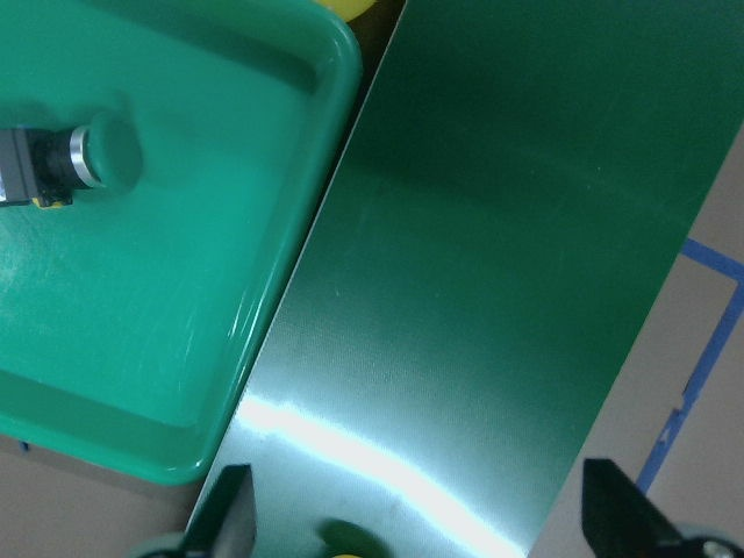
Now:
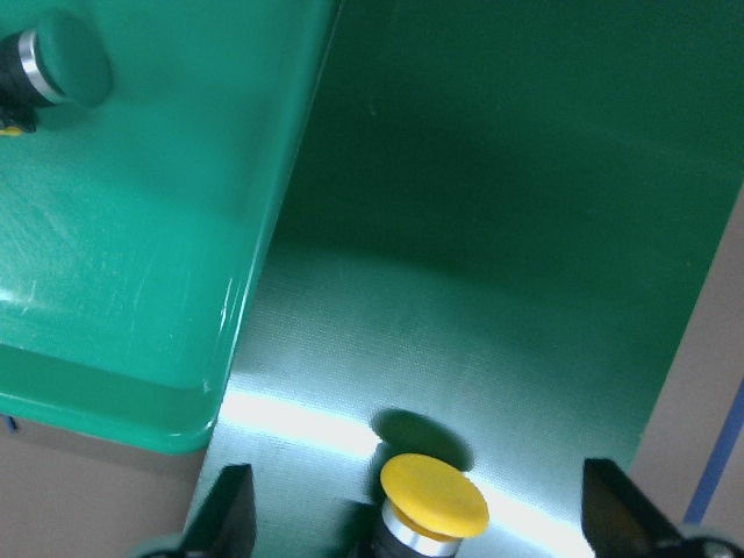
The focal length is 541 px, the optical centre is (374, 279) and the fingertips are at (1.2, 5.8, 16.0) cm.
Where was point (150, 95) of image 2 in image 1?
[174, 181]
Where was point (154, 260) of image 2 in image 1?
[163, 317]
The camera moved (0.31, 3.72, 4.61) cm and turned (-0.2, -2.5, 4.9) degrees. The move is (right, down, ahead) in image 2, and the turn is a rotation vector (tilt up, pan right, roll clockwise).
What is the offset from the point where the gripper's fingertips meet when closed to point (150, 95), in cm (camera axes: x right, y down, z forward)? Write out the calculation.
Same point in image 1: (174, 181)
Lens distortion: small
With the camera's turn undone = (174, 181) rotated by (0.2, 2.5, -4.9) degrees = (193, 197)
Parallax in y = 197 − 95 = 102 px
Pixels from centre = 197 − 279 = -82 px
Depth = (focal length × move down − pixels from centre × move ahead) / parallax = (541 × 3.72 − (-82) × 4.61) / 102 = (2012.52 − (-378.02)) / 102 = 2390.54 / 102 = 23.4 cm
Right of the camera = (x − centre x) × depth / focal length = (150 − 374) × 23.4 / 541 = -9.7 cm
Down from the camera = (y − centre y) × depth / focal length = (95 − 279) × 23.4 / 541 = -8.0 cm
From the fingertips = (right, down, depth) − fingertips = (-9.7, -8.0, 23.4) − (1.2, 5.8, 16.0) = (-10.9, -13.8, 7.4) cm
Is that point where the fingertips would close? no
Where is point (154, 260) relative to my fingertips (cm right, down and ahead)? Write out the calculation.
Same point in image 1: (163, 317)
Lens distortion: small
With the camera's turn undone = (163, 317) rotated by (0.2, 2.5, -4.9) degrees = (194, 331)
Parallax in y = 331 − 260 = 71 px
Pixels from centre = 331 − 279 = 52 px
Depth = (focal length × move down − pixels from centre × move ahead) / parallax = (541 × 3.72 − 52 × 4.61) / 71 = (2012.52 − 239.72) / 71 = 1772.8 / 71 = 25.0 cm
Right of the camera = (x − centre x) × depth / focal length = (154 − 374) × 25.0 / 541 = -10.2 cm
Down from the camera = (y − centre y) × depth / focal length = (260 − 279) × 25.0 / 541 = -0.9 cm
From the fingertips = (right, down, depth) − fingertips = (-10.2, -0.9, 25.0) − (1.2, 5.8, 16.0) = (-11.4, -6.7, 9.0) cm
Is that point where the fingertips would close? no
